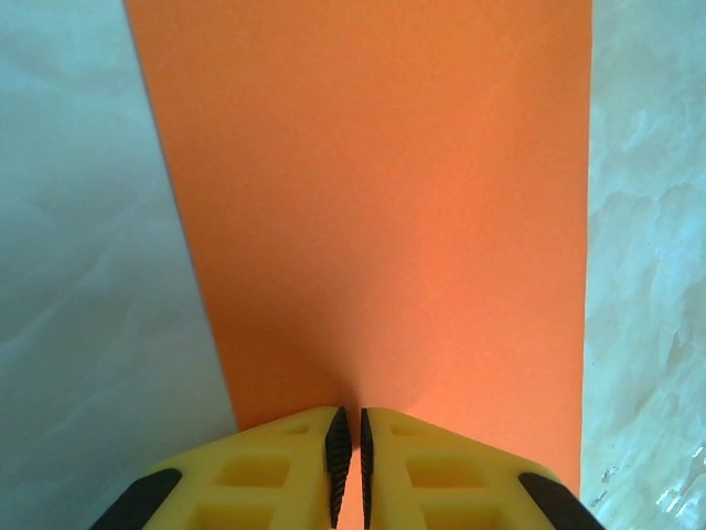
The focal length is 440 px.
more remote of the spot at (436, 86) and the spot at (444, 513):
the spot at (436, 86)
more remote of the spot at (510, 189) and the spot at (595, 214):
the spot at (595, 214)
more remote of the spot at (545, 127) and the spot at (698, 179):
the spot at (698, 179)
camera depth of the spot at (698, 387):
194 millimetres
